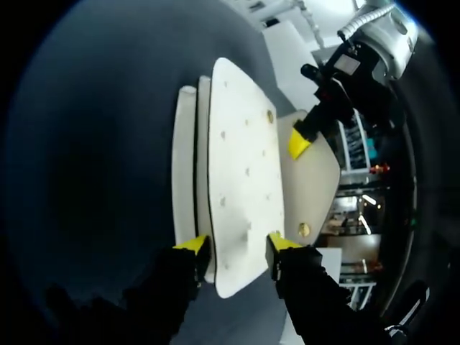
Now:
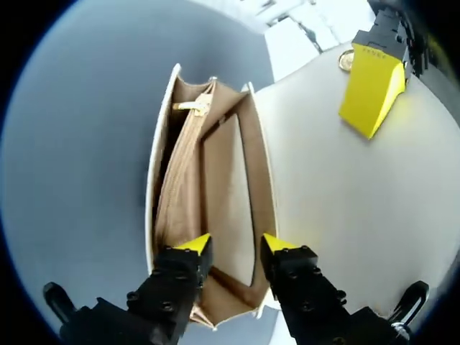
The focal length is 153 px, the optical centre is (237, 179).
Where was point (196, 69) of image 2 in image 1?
[218, 50]
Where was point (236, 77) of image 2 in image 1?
[249, 66]
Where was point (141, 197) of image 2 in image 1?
[167, 181]
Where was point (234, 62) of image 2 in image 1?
[246, 53]
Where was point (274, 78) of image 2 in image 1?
[274, 74]
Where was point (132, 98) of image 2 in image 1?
[157, 59]
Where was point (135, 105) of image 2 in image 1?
[160, 67]
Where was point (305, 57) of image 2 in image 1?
[307, 58]
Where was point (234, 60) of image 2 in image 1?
[245, 50]
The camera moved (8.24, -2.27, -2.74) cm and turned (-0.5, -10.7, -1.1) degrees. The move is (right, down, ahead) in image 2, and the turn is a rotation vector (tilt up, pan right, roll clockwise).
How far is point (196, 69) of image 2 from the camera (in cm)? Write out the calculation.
Same point in image 1: (218, 50)
Lens distortion: too large to triangulate
Depth by eye ≈ 22.2 cm
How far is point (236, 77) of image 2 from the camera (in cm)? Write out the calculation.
Same point in image 1: (249, 66)
Lens distortion: too large to triangulate
Depth by eye ≈ 28.8 cm
